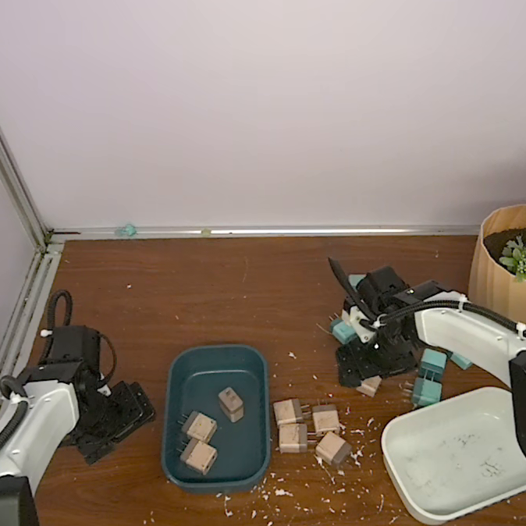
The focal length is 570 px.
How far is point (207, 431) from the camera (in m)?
0.91
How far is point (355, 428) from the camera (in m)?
0.94
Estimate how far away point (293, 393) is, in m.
0.99
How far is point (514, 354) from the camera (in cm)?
57.4
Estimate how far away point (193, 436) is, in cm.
91.4
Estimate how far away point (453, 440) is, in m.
0.93
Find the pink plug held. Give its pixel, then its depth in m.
(199, 424), 0.916 m
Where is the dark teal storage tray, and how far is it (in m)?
(197, 375), 0.995 m
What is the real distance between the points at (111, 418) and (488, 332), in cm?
50.2
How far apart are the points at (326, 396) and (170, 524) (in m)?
0.32
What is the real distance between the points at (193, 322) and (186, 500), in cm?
34.0
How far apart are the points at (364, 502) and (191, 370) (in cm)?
35.7
